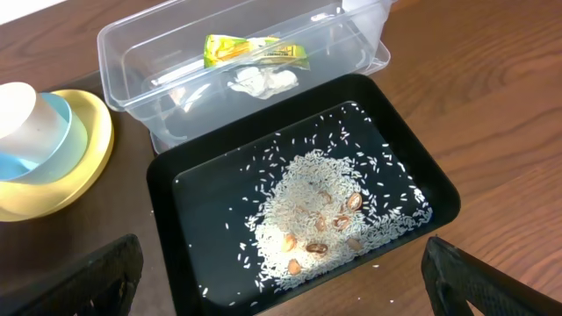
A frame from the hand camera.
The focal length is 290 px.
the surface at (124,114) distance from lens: 38.7 centimeters
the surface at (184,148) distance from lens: 32.0 centimeters
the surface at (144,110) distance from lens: 28.0 centimeters
